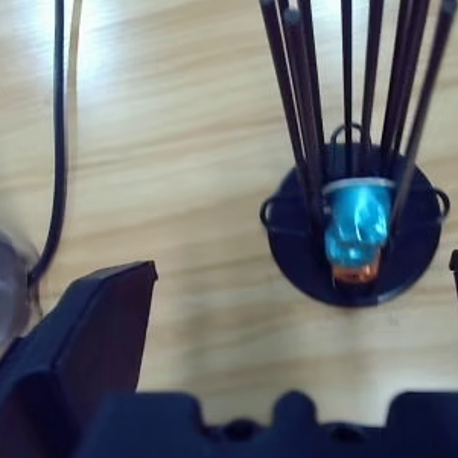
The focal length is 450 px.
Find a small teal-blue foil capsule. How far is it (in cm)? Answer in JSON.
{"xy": [359, 203], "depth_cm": 20.1}
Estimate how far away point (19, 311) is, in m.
0.29
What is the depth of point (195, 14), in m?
0.35
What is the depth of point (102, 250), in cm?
31.2
